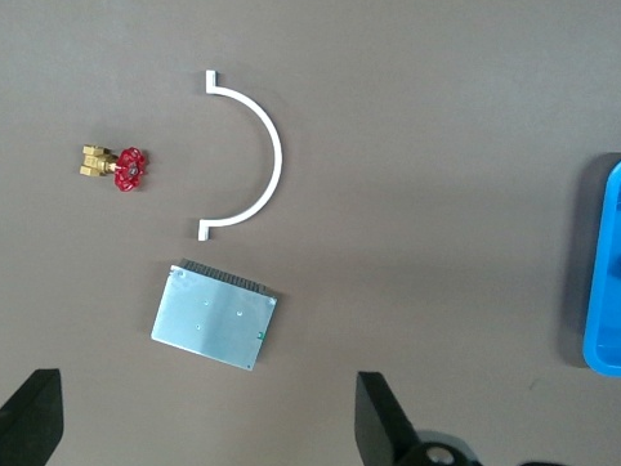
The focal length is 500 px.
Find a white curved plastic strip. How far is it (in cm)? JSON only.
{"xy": [205, 224], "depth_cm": 58.8}
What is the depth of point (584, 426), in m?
0.626
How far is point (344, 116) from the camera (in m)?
0.580
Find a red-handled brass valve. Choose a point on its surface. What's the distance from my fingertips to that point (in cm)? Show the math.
Where the fingertips would meet: pixel (208, 398), depth ≈ 16.4 cm
Red-handled brass valve: pixel (128, 166), depth ≈ 56.7 cm
Ahead = object depth - fingertip depth = 56.7 - 16.4 = 40.3 cm
Right of the fingertips ≈ -11.6 cm
Down from the fingertips ≈ -11.2 cm
Straight-line distance = √(ahead² + right² + down²) = √(40.3² + (-11.6)² + (-11.2)²) = 43.4 cm
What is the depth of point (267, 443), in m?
0.658
